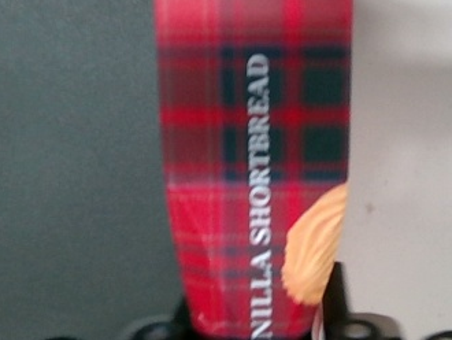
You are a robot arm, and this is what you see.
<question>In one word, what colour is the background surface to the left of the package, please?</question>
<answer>Grey</answer>
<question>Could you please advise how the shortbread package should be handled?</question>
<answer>Please grip it gently and evenly so that the shortbread inside doesn't break.</answer>
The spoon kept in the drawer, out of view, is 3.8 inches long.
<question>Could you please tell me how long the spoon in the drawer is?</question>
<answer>3.8 inches</answer>
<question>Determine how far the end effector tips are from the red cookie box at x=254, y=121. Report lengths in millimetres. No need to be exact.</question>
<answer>76 millimeters.</answer>
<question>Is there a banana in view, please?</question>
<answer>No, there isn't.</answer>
